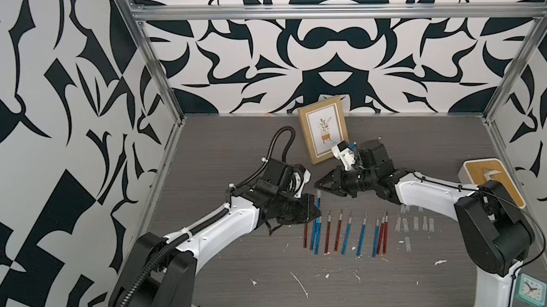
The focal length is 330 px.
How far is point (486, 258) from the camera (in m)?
0.526
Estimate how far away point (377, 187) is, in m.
0.749
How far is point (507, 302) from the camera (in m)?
0.599
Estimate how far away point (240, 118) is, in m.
1.246
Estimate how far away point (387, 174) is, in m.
0.779
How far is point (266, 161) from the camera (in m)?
0.710
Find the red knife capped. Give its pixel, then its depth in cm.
(336, 242), 92.2 cm
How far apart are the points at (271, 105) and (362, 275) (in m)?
0.692
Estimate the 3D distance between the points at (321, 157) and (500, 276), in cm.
65.1
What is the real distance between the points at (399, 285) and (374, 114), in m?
0.641
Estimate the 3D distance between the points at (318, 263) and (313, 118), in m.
0.431
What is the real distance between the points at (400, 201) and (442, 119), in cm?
66.7
